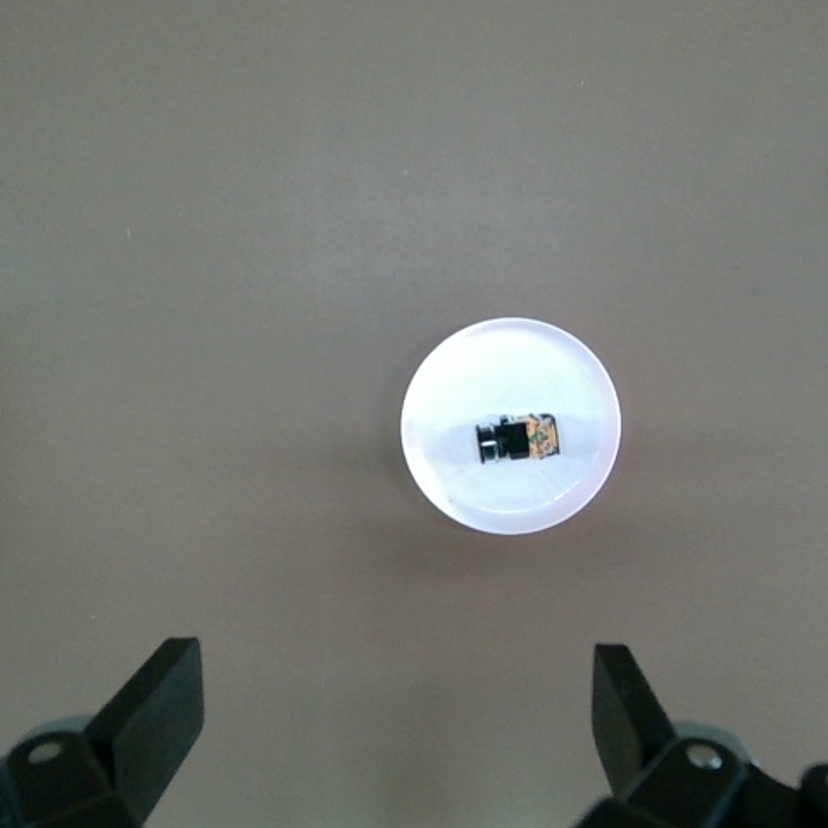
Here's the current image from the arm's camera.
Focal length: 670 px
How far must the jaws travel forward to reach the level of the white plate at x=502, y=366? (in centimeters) 41.3 cm
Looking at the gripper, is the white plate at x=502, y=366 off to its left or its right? right
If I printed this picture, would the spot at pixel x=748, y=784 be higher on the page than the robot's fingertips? no
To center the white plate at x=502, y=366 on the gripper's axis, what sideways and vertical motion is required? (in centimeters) 6.2 cm right; 5.5 cm up
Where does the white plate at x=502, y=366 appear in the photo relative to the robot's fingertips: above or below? above
